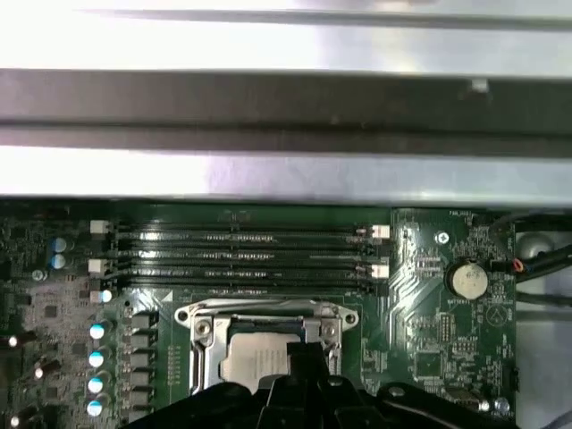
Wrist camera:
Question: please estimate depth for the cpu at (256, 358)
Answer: About 19.1 cm.

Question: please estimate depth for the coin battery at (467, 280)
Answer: About 19.6 cm.

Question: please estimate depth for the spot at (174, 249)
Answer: About 19.9 cm.

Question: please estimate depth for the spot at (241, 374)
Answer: About 19.1 cm.

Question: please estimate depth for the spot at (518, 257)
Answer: About 21.6 cm.

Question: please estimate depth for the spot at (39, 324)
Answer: About 19.8 cm.

